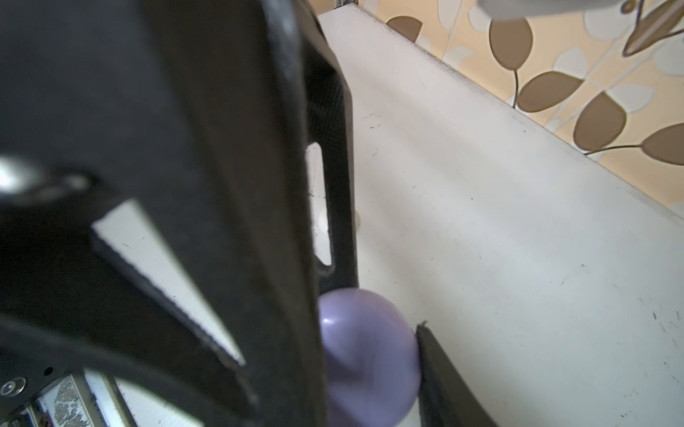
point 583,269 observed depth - 34.2cm
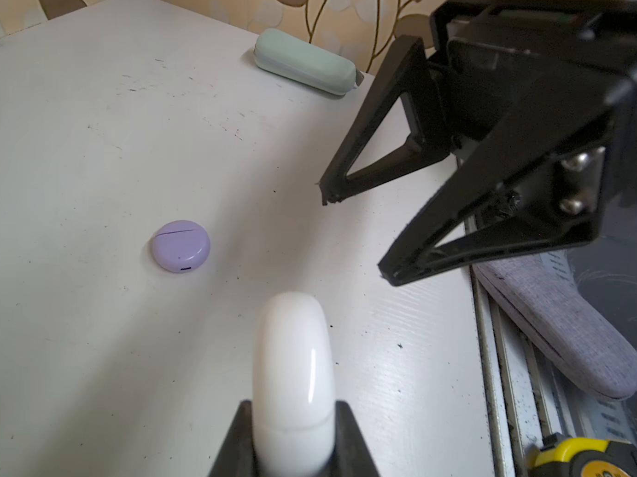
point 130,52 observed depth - 48.1cm
